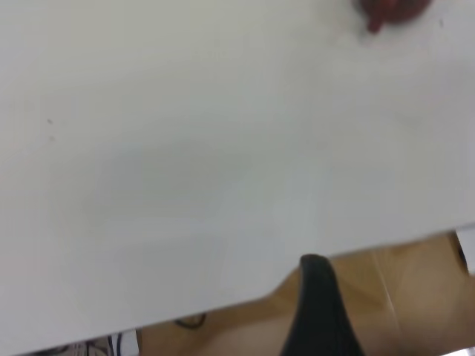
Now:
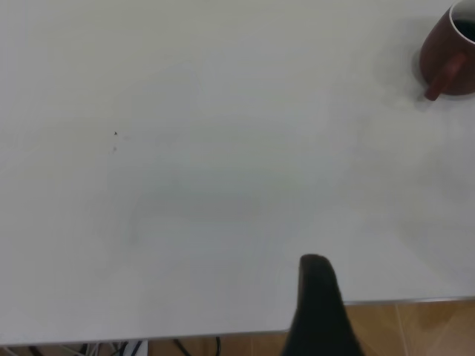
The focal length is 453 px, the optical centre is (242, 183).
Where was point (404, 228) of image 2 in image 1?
[364, 171]
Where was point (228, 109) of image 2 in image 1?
[166, 72]
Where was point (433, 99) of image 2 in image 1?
[377, 31]
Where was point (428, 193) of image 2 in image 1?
[383, 130]
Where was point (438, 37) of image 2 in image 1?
out of view
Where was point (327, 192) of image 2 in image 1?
[282, 146]
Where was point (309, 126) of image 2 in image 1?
[254, 79]
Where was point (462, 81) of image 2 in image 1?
[404, 7]
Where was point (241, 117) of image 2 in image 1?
[181, 79]
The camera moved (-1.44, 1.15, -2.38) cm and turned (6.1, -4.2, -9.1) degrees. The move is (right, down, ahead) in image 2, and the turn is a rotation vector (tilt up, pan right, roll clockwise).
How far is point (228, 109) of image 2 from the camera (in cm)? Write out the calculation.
In image 1: (166, 72)
Lens distortion: small
Corrected for the turn = (166, 72) rotated by (-6.1, 4.2, 9.1) degrees = (215, 115)
Parallax in x = 215 − 228 = -13 px
Pixels from centre = 215 − 242 = -27 px
Depth = (focal length × move right − pixels from centre × move ahead) / parallax = (453 × (-1.44) − (-27) × (-2.38)) / (-13) = (-652.32 − 64.26) / (-13) = -716.58 / (-13) = 55.1 cm
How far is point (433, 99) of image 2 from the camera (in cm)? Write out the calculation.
In image 1: (377, 31)
Lens distortion: small
Corrected for the turn = (377, 31) rotated by (-6.1, 4.2, 9.1) degrees = (428, 105)
Parallax in y = 105 − 99 = 6 px, too small to triangulate
Depth ≈ 55.6 cm
